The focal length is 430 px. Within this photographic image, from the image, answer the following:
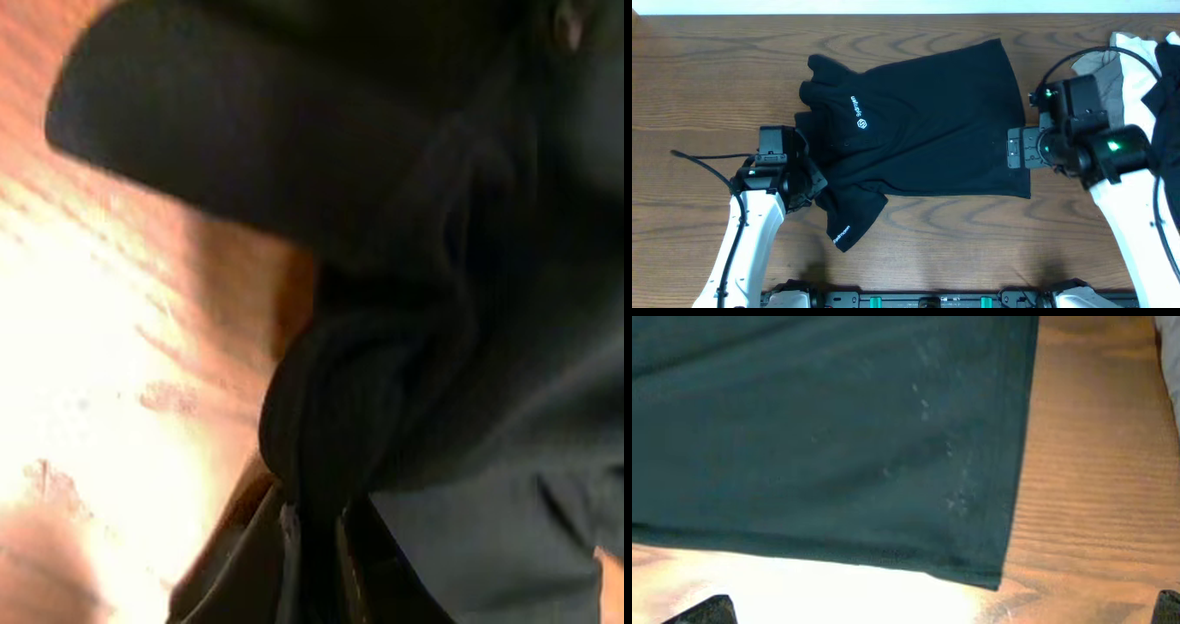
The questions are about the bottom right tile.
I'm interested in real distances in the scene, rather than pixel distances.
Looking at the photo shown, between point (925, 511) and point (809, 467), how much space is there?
90 mm

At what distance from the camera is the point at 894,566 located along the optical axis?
31.4 cm

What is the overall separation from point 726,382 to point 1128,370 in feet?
0.960

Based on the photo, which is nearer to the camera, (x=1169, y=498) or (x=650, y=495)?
(x=1169, y=498)

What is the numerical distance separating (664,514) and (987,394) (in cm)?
25.0

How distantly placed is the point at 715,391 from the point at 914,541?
18.1 cm

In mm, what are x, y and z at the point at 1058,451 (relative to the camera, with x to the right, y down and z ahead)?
(111, -14, 306)

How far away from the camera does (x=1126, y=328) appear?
300 mm

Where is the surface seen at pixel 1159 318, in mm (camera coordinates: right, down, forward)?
(179, -107, 287)

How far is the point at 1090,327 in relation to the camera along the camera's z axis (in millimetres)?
301

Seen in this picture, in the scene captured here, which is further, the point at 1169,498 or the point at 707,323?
the point at 707,323

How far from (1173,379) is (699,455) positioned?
0.346 metres

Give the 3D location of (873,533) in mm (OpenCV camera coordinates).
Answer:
(-23, 46, 314)

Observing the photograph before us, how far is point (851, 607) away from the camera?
319 mm

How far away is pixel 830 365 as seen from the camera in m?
0.315

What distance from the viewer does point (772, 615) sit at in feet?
1.060

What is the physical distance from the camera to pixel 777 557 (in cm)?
32.0

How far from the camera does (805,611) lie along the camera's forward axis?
0.321 meters

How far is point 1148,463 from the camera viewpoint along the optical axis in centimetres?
30.1

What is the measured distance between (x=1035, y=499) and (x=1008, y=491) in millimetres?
21
